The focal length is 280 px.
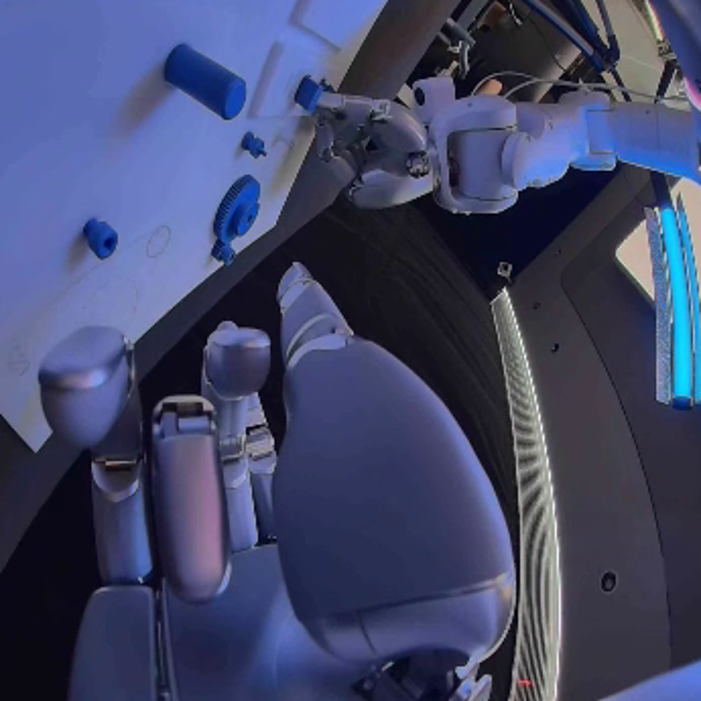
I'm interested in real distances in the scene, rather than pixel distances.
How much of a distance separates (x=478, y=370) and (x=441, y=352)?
0.428m

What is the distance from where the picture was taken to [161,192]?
5.22 inches

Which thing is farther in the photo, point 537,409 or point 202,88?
point 537,409

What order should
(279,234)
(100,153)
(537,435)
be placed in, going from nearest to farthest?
(100,153) → (279,234) → (537,435)

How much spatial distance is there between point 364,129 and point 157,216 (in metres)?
0.224

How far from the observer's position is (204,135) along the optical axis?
0.141 metres

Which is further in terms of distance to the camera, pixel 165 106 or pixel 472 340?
pixel 472 340

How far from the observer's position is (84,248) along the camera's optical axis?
89 millimetres

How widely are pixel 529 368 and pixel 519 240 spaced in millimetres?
1282

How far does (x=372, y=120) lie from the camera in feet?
0.833

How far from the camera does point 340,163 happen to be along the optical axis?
29.4 cm

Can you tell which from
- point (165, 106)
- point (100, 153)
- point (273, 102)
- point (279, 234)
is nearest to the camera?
point (100, 153)

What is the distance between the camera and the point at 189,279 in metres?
0.248

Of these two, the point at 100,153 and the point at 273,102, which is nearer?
the point at 100,153

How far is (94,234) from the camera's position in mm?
83

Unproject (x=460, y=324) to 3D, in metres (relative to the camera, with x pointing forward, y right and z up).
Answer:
(1.883, 0.776, 0.155)

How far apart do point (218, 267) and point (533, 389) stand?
2.278 meters

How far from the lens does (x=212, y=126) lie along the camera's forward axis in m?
0.145

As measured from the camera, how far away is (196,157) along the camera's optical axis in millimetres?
147

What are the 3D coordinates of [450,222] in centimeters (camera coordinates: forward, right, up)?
(259.9, 101.2, 102.1)

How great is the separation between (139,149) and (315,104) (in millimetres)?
170

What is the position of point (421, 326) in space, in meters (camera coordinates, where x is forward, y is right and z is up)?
(1.476, 0.385, 0.107)

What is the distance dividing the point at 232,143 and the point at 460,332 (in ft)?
6.034
